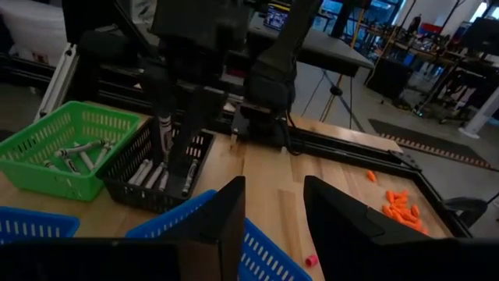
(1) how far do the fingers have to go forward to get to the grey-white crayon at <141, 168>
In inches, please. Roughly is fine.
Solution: 10
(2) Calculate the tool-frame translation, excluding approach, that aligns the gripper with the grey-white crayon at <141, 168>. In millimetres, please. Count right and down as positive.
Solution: [-176, 115]
